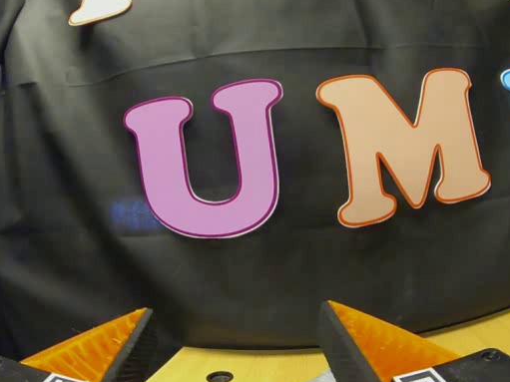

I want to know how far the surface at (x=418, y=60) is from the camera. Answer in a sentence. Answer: The surface at (x=418, y=60) lies at roughly 59.4 cm from the camera.
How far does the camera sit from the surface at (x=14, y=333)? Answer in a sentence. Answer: From the lens, the surface at (x=14, y=333) is about 55.8 cm away.
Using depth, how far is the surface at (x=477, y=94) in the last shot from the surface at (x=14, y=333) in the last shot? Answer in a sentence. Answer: The 3D distance between the surface at (x=477, y=94) in the last shot and the surface at (x=14, y=333) in the last shot comes to 130.4 cm.
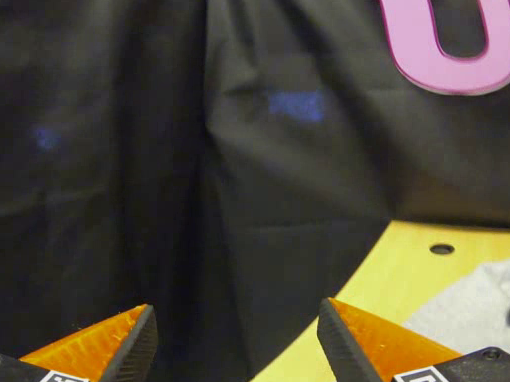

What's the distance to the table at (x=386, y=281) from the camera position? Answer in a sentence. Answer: From the viewpoint of this photo, the table at (x=386, y=281) is 49.0 cm away.
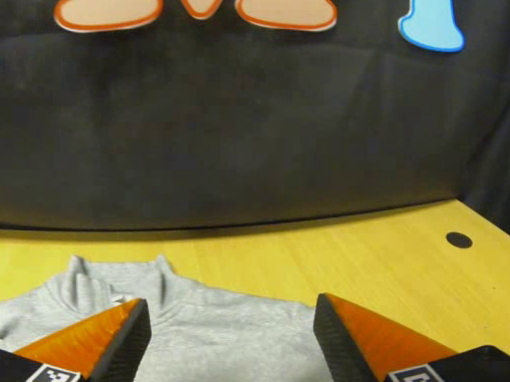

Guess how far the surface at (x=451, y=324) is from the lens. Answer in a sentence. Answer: The distance from the camera to the surface at (x=451, y=324) comes out to 33.6 cm.
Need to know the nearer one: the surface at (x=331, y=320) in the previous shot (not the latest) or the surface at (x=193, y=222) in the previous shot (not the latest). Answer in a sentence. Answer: Between the surface at (x=331, y=320) in the previous shot (not the latest) and the surface at (x=193, y=222) in the previous shot (not the latest), the one more in the foreground is the surface at (x=331, y=320) in the previous shot (not the latest).
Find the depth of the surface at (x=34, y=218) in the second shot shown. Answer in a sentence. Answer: The distance from the camera to the surface at (x=34, y=218) in the second shot shown comes out to 35.5 cm.
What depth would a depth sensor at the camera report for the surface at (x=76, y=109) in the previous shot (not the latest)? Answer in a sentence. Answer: The distance between the lens and the surface at (x=76, y=109) in the previous shot (not the latest) is 39.6 cm.
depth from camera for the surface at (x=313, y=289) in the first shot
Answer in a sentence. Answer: The surface at (x=313, y=289) in the first shot sits 60.7 cm from the camera.
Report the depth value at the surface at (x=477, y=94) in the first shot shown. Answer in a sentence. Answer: The surface at (x=477, y=94) in the first shot shown appears at a camera distance of 58.4 cm.
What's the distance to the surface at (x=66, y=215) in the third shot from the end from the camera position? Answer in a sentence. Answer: The surface at (x=66, y=215) in the third shot from the end appears at a camera distance of 62.3 cm.
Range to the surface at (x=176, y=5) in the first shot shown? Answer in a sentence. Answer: Seen from the camera, the surface at (x=176, y=5) in the first shot shown lies at a depth of 63.0 cm.
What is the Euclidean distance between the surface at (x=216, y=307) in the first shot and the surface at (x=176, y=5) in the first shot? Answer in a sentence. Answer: The surface at (x=176, y=5) in the first shot lies at a distance from the surface at (x=216, y=307) in the first shot of about 79.2 cm.
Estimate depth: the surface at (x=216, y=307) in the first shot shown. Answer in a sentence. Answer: The estimated depth of the surface at (x=216, y=307) in the first shot shown from the camera is 62.9 cm.
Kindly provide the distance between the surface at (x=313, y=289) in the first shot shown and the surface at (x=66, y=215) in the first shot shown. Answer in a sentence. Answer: The segment joining the surface at (x=313, y=289) in the first shot shown and the surface at (x=66, y=215) in the first shot shown has a length of 55.8 cm.
